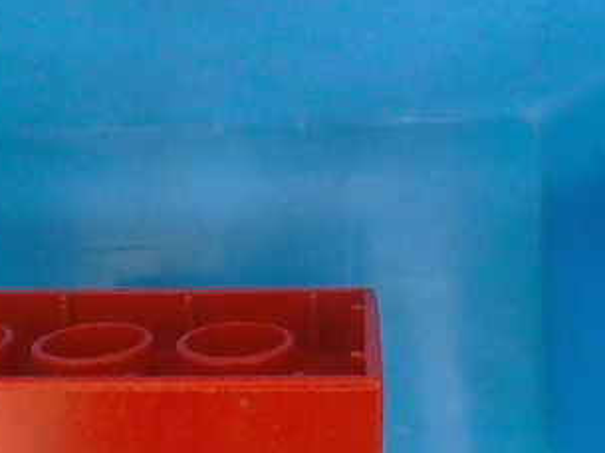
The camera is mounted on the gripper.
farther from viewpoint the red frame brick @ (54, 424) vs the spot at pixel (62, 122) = The spot at pixel (62, 122).
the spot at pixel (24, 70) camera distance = 12.5 centimetres.
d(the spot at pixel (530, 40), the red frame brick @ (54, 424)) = 8.2 centimetres.
